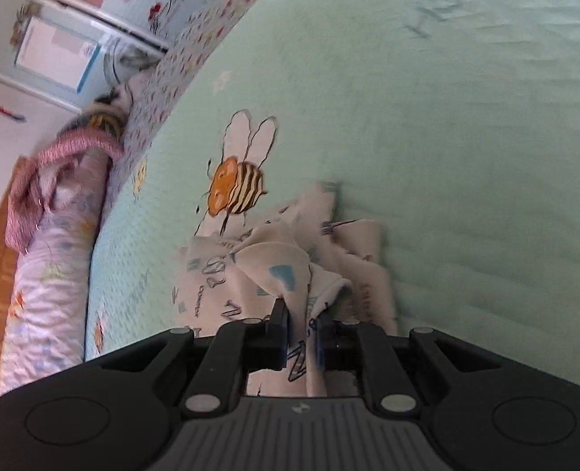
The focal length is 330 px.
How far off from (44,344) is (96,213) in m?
0.517

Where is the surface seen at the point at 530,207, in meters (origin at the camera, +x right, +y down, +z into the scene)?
(0.108, -0.012, 0.121)

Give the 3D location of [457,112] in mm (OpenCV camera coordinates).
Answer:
(94, -70, 163)

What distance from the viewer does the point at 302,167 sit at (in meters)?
0.256

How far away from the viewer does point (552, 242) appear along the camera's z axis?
110 millimetres

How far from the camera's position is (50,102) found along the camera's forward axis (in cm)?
181.2

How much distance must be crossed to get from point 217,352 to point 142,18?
7.373 ft

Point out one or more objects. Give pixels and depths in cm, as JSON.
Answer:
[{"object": "quilt", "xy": [480, 159], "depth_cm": 14.6}, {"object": "rolled floral blanket", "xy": [51, 285], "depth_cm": 77.1}, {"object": "garment", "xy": [212, 266], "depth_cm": 20.5}]

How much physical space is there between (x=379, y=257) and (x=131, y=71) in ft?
7.624

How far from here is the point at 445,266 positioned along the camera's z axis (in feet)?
0.486

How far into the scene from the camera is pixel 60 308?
752mm

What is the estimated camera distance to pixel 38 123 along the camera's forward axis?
64.72 inches

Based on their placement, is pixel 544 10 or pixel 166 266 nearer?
pixel 544 10

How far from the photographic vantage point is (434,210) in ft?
0.528

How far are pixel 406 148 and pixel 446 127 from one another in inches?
1.11

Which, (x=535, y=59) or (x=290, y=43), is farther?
(x=290, y=43)

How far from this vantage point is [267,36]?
0.398 meters

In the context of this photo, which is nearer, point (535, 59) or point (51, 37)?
point (535, 59)
